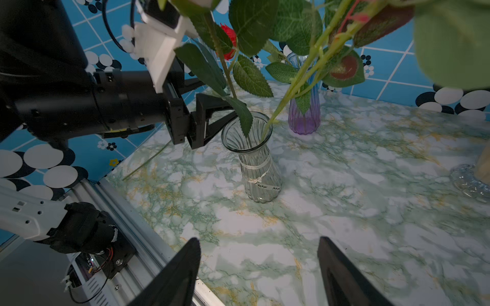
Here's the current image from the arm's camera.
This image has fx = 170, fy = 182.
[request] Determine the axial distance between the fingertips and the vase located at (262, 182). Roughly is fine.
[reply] Roughly 0.24 meters ahead of the tips.
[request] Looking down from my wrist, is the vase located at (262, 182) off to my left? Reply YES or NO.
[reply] NO
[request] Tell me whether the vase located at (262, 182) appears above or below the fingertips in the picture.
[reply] In the picture, the vase located at (262, 182) is above the fingertips.
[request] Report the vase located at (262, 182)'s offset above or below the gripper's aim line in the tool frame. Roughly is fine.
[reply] Move 0.14 meters down.
